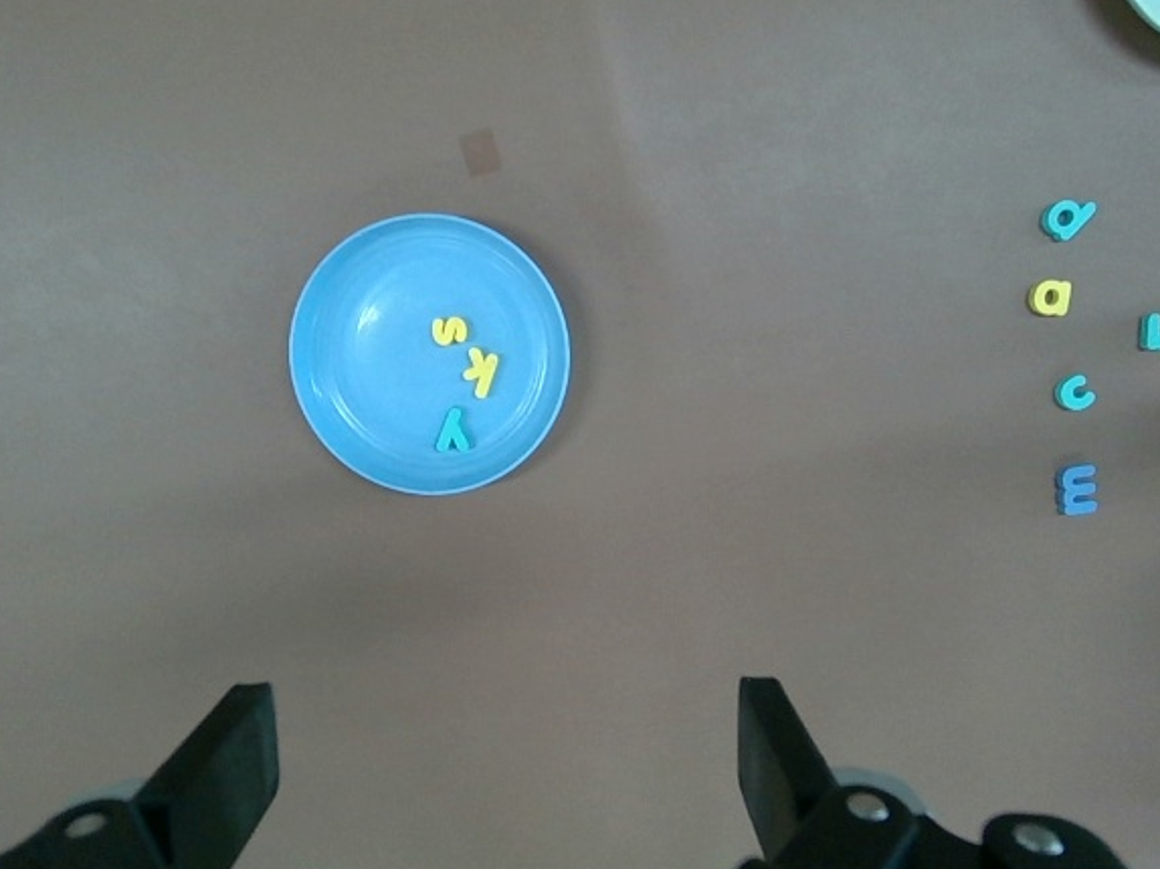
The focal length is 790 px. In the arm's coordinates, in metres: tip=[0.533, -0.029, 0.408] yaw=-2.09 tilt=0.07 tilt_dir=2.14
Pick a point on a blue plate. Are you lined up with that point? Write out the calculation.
Blue plate: at (389, 401)
Where the gripper would land: (565, 396)
Gap right in the picture ≈ -0.129 m
Gap up in the picture ≈ 0.000 m
Picture right, in the arm's axes = (cos(yaw), sin(yaw)) = (cos(-2.09), sin(-2.09)) = (-0.496, -0.868)
Picture up, in the arm's axes = (-sin(yaw), cos(yaw)) = (0.868, -0.496)
Move = gap right × picture right + gap up × picture up = -0.129 × (-0.496, -0.868) + 0.000 × (0.868, -0.496) = (0.064, 0.112) m
Target = tip + move = (0.533, -0.029) + (0.064, 0.112) = (0.597, 0.083) m
Distance to move = √(0.064² + 0.112²) = 0.129 m
Lined up (within 0.02 m)? 0.129 ≥ 0.02, so no
